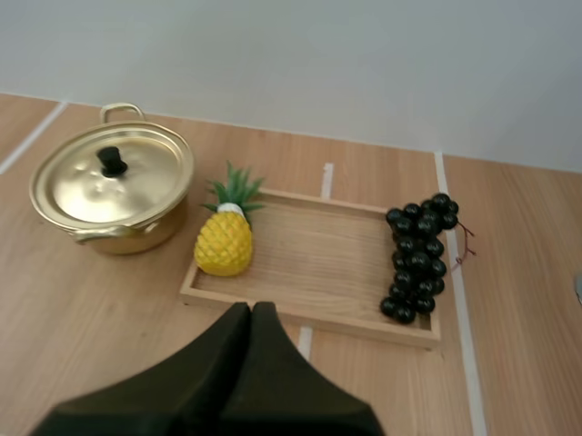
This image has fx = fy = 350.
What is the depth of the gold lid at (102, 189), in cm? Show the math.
Actual size ≈ 16.3 cm
Endpoints: (60, 227), (169, 130)
Size in the image = √((169 - 60)² + (227 - 130)²) = 146 px
Depth = focal length · actual size / size in the image = 350 · 16.3 / 146 = 39.1 cm
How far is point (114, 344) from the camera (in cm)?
36.1
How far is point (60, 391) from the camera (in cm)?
32.7
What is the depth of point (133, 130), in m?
0.416
